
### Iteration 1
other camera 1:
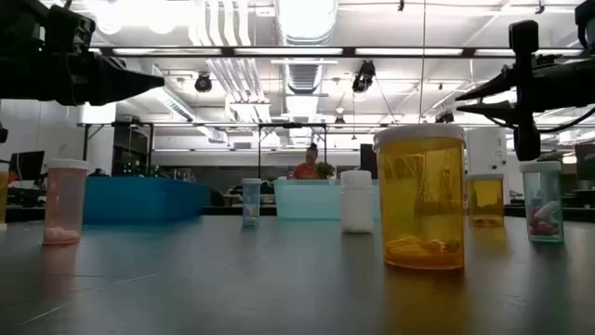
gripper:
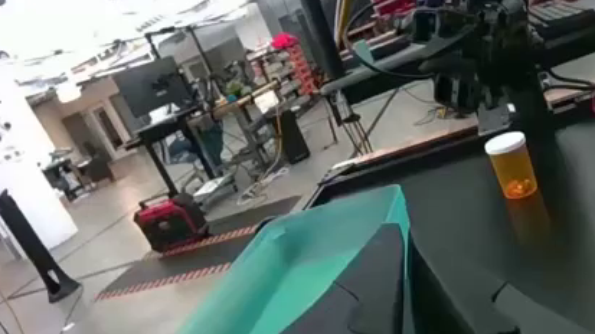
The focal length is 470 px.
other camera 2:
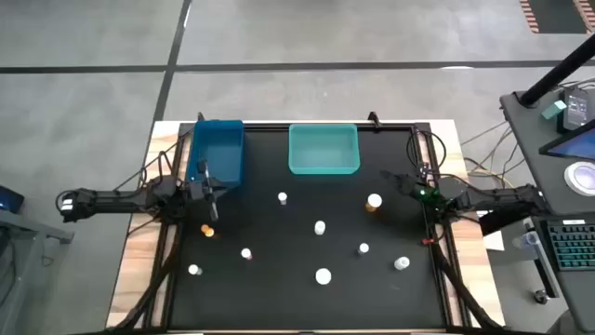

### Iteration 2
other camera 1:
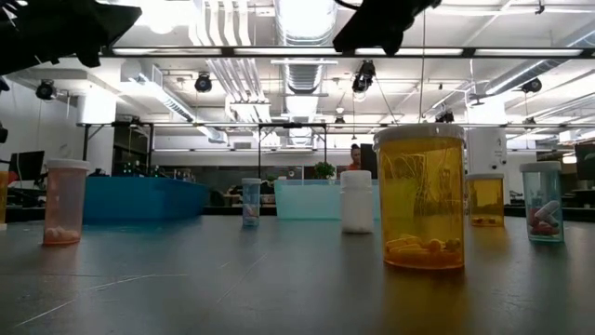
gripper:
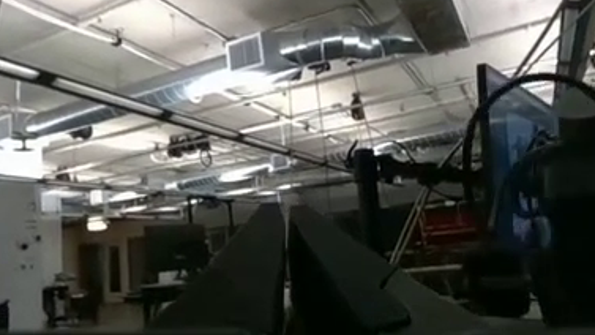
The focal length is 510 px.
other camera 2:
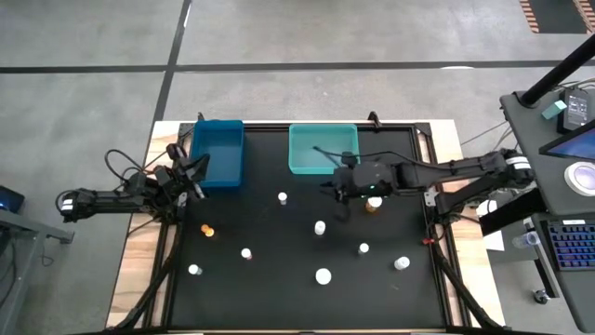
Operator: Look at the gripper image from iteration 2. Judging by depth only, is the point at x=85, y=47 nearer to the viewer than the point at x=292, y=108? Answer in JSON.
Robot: {"value": true}
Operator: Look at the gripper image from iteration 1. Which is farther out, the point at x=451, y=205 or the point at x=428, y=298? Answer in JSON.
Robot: {"value": "point at x=451, y=205"}
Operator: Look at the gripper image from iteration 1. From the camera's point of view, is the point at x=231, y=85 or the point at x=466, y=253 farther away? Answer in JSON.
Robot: {"value": "point at x=231, y=85"}
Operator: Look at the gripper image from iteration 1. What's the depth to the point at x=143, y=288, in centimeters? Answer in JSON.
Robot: {"value_cm": 265.5}
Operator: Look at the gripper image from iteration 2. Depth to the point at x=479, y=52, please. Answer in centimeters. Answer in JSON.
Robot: {"value_cm": 434.7}
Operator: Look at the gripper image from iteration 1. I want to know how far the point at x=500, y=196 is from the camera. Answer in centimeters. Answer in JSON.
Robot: {"value_cm": 42.0}
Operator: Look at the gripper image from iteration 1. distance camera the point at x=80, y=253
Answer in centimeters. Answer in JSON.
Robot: {"value_cm": 381.0}
